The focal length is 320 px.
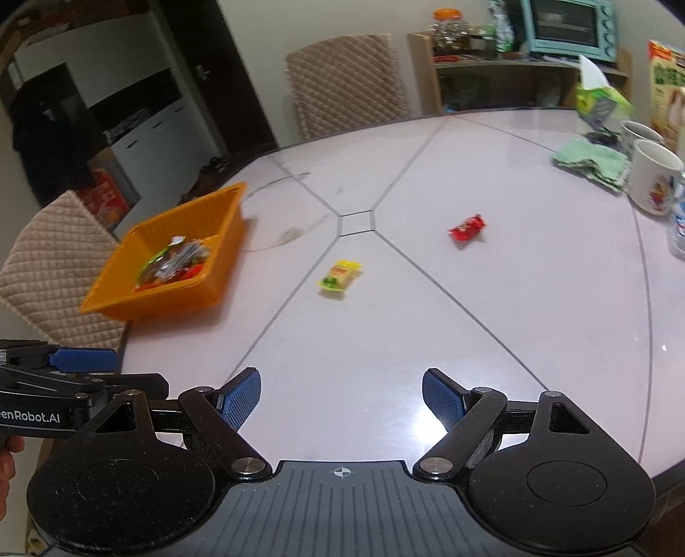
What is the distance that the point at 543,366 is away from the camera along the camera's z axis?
0.225 m

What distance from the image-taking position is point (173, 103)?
7.424ft

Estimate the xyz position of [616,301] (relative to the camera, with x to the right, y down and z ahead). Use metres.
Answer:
(0.274, 0.006, 0.233)

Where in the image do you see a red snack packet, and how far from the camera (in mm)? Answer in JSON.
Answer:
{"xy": [467, 228], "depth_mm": 329}

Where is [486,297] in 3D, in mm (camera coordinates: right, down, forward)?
(139, 1, 286)

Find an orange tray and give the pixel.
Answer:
(223,223)

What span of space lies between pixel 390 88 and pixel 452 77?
37.4 centimetres

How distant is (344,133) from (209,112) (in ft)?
9.469

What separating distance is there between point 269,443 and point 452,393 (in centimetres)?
20.0

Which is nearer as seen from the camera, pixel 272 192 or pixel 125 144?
pixel 272 192

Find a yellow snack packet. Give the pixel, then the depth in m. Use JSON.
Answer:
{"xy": [340, 274], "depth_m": 0.340}

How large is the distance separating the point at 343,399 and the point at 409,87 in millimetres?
1449

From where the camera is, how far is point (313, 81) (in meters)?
1.040

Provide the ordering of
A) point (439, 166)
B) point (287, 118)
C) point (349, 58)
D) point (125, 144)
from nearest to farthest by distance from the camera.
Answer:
point (439, 166), point (349, 58), point (287, 118), point (125, 144)

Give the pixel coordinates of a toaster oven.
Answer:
(564, 25)

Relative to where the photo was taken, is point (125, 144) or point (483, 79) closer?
point (483, 79)

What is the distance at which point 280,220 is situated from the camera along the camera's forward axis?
1.556 feet

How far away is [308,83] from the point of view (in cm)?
104.7

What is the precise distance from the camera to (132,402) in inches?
2.93

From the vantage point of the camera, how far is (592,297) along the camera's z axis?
246 millimetres

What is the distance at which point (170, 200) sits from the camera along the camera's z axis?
2304mm
